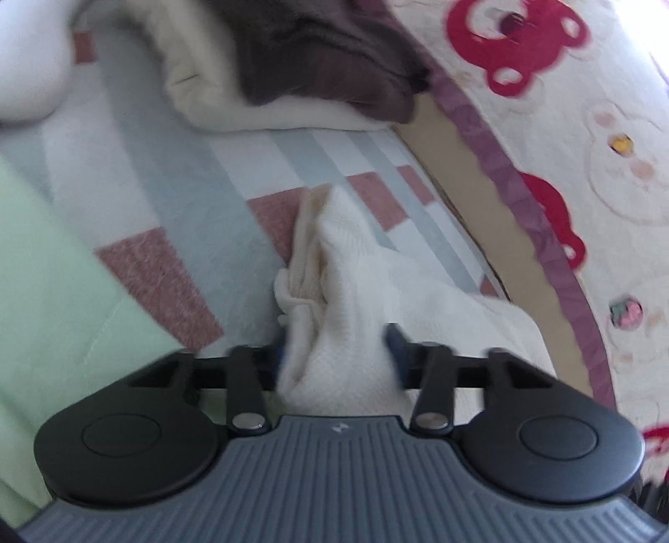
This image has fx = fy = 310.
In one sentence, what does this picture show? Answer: It shows a gripper at a white cloth on a checked fabric surface, with other soft fabrics around it.
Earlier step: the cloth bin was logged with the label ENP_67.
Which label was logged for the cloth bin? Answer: ENP_67
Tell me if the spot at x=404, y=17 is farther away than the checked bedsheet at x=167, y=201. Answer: yep
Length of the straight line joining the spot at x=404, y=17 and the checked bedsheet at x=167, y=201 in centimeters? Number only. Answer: 48.9
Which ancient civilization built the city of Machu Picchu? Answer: The Inca
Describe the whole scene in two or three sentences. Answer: A dark gripper is seen from above a bed-like surface covered in a grey, white and dusty red checked fabric, with a white cloth bunched up near its jaws. Folded white and dark grey-brown fabrics lie at the top, and a pale green fabric is on the left. On the right is a cream fabric with bear designs and a purple ruffled edge.
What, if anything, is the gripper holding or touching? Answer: The gripper appears to be holding a bunched-up white cloth between its jaws.
